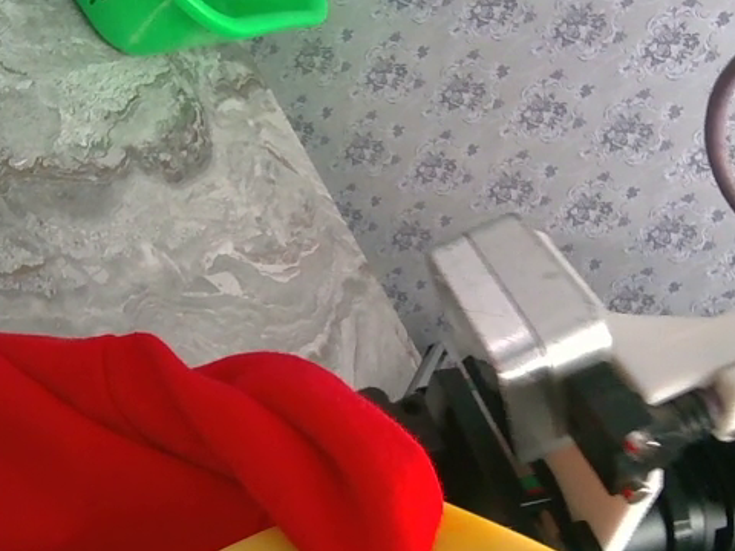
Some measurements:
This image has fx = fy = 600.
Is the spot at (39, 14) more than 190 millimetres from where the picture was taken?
Yes.
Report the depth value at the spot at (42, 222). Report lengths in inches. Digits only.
13.8
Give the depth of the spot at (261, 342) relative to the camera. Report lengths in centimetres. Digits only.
46.8
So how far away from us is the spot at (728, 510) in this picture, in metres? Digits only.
0.174
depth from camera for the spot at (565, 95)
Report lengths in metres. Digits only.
0.612
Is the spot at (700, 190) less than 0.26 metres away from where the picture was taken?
No.
